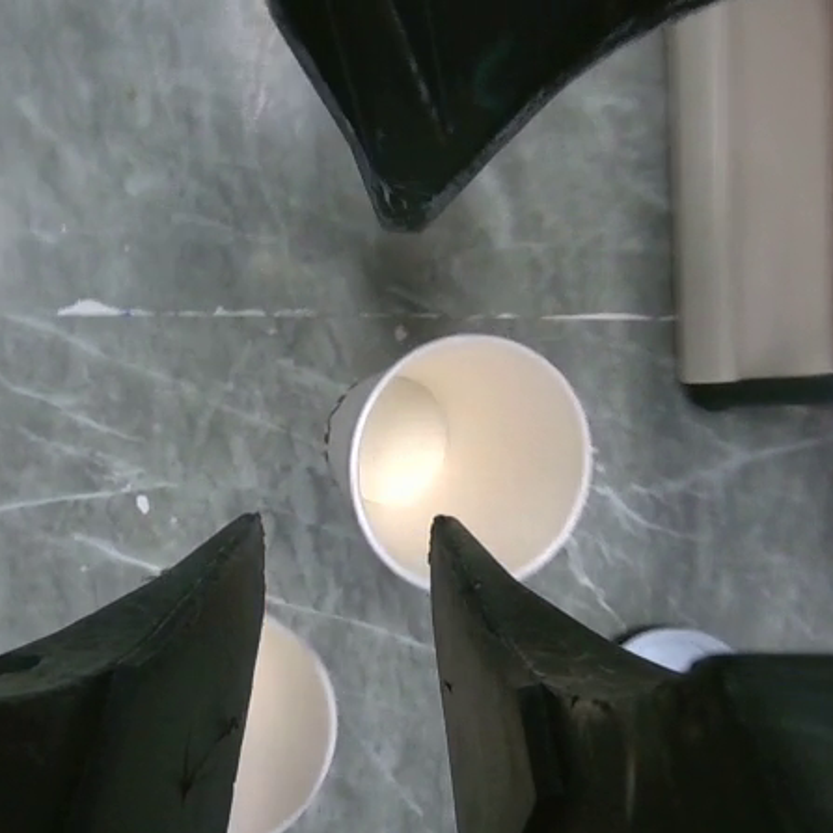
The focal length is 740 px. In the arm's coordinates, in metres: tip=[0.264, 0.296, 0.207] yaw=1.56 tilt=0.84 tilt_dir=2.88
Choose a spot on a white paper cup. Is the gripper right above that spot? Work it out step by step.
White paper cup: at (289, 740)
Going straight down, the gripper lands at: (248, 456)
Gap right in the image: about 0.003 m
Gap up in the image: about -0.088 m
Image right, in the arm's axes = (cos(yaw), sin(yaw)) = (cos(1.56), sin(1.56)) = (0.011, 1.000)
Image up, in the arm's axes = (-sin(yaw), cos(yaw)) = (-1.000, 0.011)
Move = gap right * image right + gap up * image up = 0.003 * (0.011, 1.000) + (-0.088) * (-1.000, 0.011) = (0.088, 0.002) m
New position = tip + move = (0.264, 0.296) + (0.088, 0.002) = (0.352, 0.298) m
Distance to move = sqrt(0.088^2 + 0.002^2) = 0.088 m
Lined up (within 0.02 m)? 0.088 >= 0.02, so no
